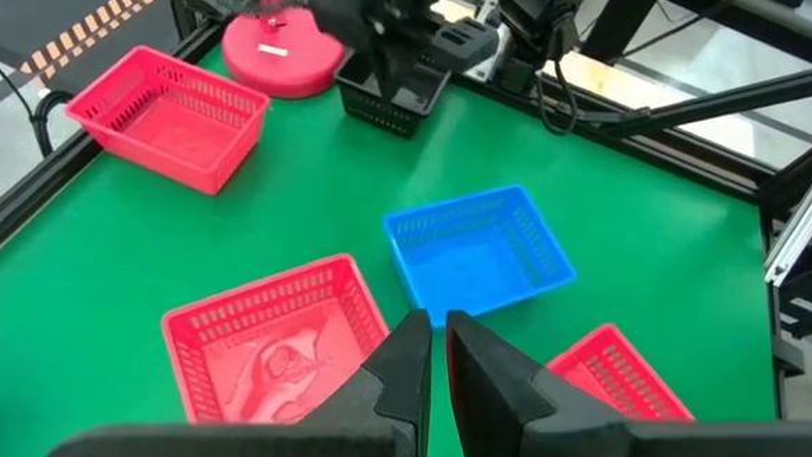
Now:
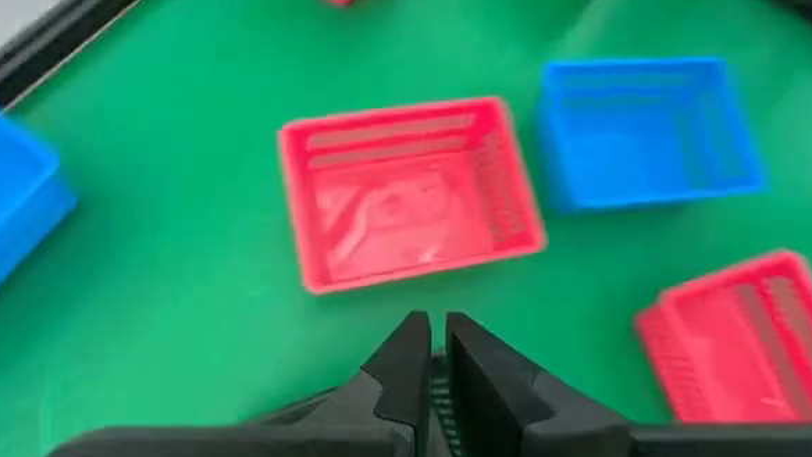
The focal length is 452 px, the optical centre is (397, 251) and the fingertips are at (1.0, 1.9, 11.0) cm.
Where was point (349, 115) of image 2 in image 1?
[223, 294]
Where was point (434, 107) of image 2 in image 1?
[295, 272]
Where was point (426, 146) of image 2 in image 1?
[296, 302]
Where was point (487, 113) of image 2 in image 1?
[342, 266]
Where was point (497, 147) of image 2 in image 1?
[354, 293]
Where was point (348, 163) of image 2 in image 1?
[231, 331]
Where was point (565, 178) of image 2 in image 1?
[417, 302]
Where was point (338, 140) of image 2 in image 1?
[218, 315]
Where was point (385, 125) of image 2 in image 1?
[257, 294]
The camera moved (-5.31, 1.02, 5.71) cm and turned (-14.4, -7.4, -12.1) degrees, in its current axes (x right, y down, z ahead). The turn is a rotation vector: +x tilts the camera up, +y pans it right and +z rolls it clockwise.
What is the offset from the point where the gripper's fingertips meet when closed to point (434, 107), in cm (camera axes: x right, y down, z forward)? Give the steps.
Same point in image 1: (295, 272)
Lens distortion: small
Corrected for the turn = (295, 272) rotated by (14.4, 7.4, 12.1) degrees = (363, 142)
Parallax in x = 363 − 434 = -71 px
Pixels from centre = 363 − 397 = -34 px
Depth = (focal length × move right − pixels from centre × move ahead) / parallax = (452 × (-5.31) − (-34) × 5.71) / (-71) = (-2400.12 − (-194.14)) / (-71) = -2205.98 / (-71) = 31.1 cm
Right of the camera = (x − centre x) × depth / focal length = (434 − 397) × 31.1 / 452 = 2.5 cm
Down from the camera = (y − centre y) × depth / focal length = (107 − 251) × 31.1 / 452 = -9.9 cm
Offset = (right, down, depth) − fingertips = (2.5, -9.9, 31.1) − (1.0, 1.9, 11.0) = (1.5, -11.8, 20.1) cm
Between the fingers? no
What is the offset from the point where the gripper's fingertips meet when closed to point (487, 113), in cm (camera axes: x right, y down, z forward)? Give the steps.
Same point in image 1: (342, 266)
Lens distortion: small
Corrected for the turn = (342, 266) rotated by (14.4, 7.4, 12.1) degrees = (410, 146)
Parallax in x = 410 − 487 = -77 px
Pixels from centre = 410 − 397 = 13 px
Depth = (focal length × move right − pixels from centre × move ahead) / parallax = (452 × (-5.31) − 13 × 5.71) / (-77) = (-2400.12 − 74.23) / (-77) = -2474.35 / (-77) = 32.1 cm
Right of the camera = (x − centre x) × depth / focal length = (487 − 397) × 32.1 / 452 = 6.4 cm
Down from the camera = (y − centre y) × depth / focal length = (113 − 251) × 32.1 / 452 = -9.8 cm
Offset = (right, down, depth) − fingertips = (6.4, -9.8, 32.1) − (1.0, 1.9, 11.0) = (5.4, -11.7, 21.1) cm
Between the fingers? no
